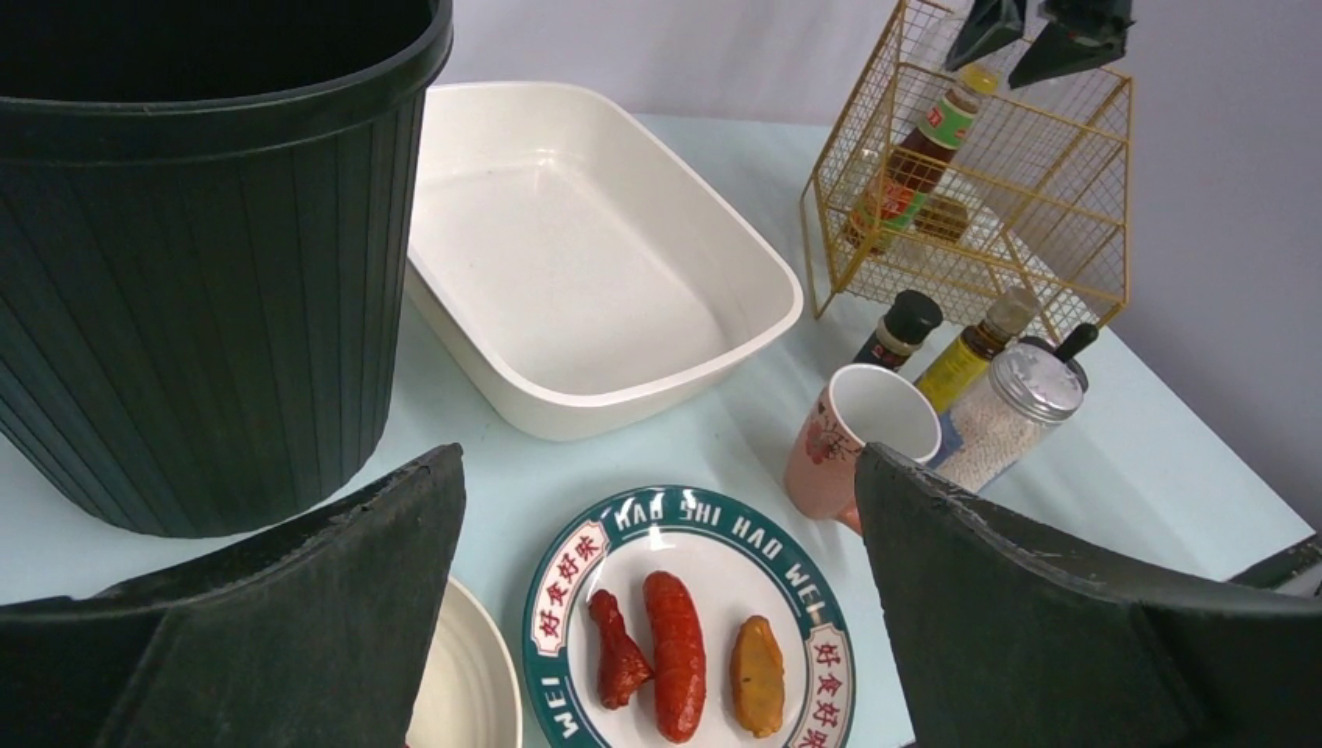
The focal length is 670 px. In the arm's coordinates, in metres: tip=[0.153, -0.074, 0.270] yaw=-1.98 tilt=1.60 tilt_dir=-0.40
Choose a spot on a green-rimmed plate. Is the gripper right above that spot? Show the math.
Green-rimmed plate: at (672, 529)
Where the gripper would land: below the image
Offset right in the image ≈ 0.080 m
Offset up in the image ≈ 0.135 m
Image right, in the arm's axes = (cos(yaw), sin(yaw)) = (cos(-1.98), sin(-1.98)) = (-0.398, -0.917)
Image up, in the arm's axes = (-sin(yaw), cos(yaw)) = (0.917, -0.398)
Move = offset right × image right + offset up × image up = 0.080 × (-0.398, -0.917) + 0.135 × (0.917, -0.398) = (0.092, -0.127) m
New position = tip + move = (0.153, -0.074) + (0.092, -0.127) = (0.245, -0.201) m
Distance to move = √(0.092² + (-0.127)²) = 0.157 m
Lined up (within 0.02 m)? 0.157 ≥ 0.02, so no
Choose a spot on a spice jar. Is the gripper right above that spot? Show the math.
Spice jar: at (1021, 401)
Where the gripper would land: below the image
Offset right in the image ≈ 0.280 m
Offset up in the image ≈ 0.189 m
Image right, in the arm's axes = (cos(yaw), sin(yaw)) = (cos(-1.98), sin(-1.98)) = (-0.398, -0.917)
Image up, in the arm's axes = (-sin(yaw), cos(yaw)) = (0.917, -0.398)
Move = offset right × image right + offset up × image up = 0.280 × (-0.398, -0.917) + 0.189 × (0.917, -0.398) = (0.062, -0.332) m
New position = tip + move = (0.153, -0.074) + (0.062, -0.332) = (0.215, -0.406) m
Distance to move = √(0.062² + (-0.332)²) = 0.338 m
Lined up (within 0.02 m)? 0.338 ≥ 0.02, so no
